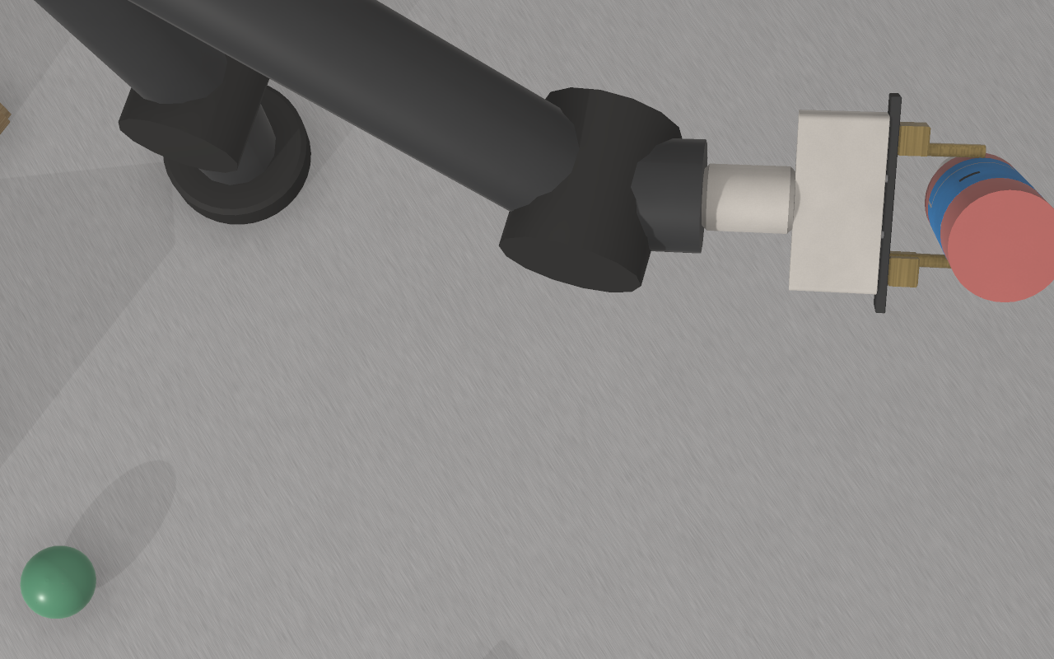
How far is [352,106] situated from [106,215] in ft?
1.539

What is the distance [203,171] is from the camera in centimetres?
117.6

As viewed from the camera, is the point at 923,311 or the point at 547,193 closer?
the point at 547,193

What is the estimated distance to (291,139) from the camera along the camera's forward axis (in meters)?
1.193

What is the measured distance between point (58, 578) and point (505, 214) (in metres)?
0.463

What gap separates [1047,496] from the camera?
1168mm

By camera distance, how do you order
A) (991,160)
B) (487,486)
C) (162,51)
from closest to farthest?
(991,160)
(162,51)
(487,486)

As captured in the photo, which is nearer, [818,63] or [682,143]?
[682,143]

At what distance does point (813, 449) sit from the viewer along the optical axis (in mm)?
1175

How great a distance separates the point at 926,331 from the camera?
1.197 meters

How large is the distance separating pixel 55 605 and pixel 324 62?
526 millimetres

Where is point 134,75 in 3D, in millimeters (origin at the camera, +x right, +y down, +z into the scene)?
(-268, -173, 974)

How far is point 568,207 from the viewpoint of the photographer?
84.7 centimetres

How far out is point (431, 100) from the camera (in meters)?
0.823

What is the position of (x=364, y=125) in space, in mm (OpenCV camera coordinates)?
(-95, -120, 838)

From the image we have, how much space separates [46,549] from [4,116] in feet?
1.233

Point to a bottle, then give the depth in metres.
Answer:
(991, 227), 0.746 metres

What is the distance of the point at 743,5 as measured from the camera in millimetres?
1260
